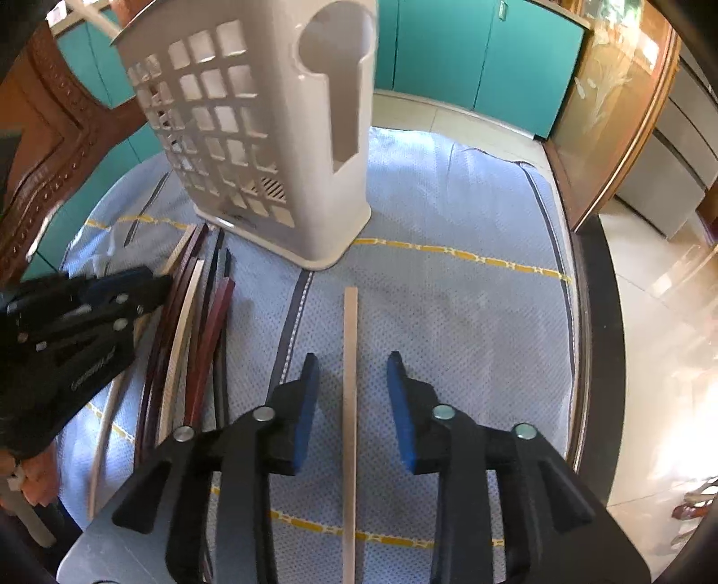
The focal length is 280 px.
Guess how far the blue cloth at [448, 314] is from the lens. 13.8 cm
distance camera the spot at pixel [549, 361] 12.1 cm
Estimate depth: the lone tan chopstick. 11.8 cm
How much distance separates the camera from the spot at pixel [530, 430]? 6.1 cm
